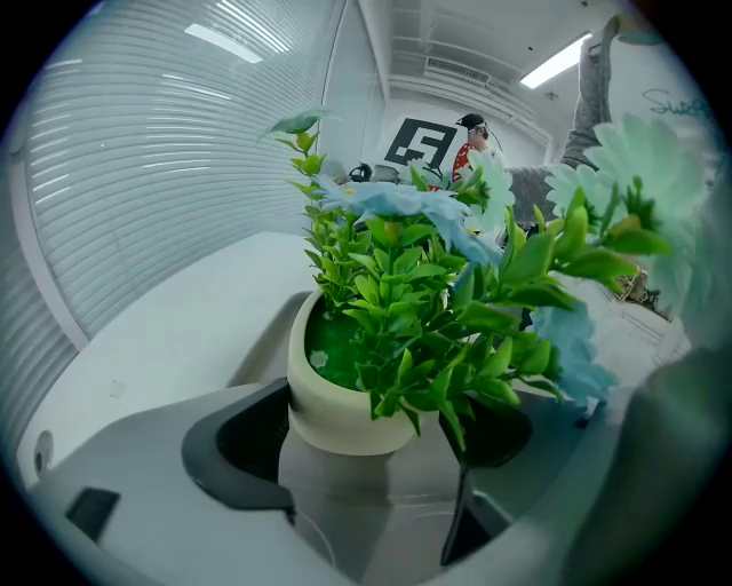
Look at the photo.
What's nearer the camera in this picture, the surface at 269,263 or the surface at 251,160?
The surface at 269,263.
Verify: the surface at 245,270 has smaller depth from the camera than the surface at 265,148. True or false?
True.
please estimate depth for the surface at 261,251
Around 0.388 m.
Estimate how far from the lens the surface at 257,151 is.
Around 0.450 m.
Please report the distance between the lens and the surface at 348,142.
Around 1.163 m.
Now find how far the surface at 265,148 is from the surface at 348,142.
Around 1.020 m.
